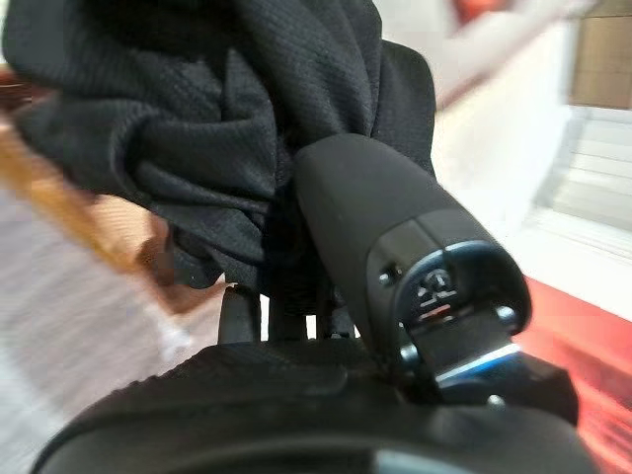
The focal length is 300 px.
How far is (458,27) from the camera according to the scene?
1.195ft

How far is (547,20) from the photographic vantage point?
44.2cm

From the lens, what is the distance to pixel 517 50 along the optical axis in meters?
0.45

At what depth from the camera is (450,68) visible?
40.3cm

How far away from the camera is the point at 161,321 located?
0.75 metres

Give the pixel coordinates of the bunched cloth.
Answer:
(198,118)
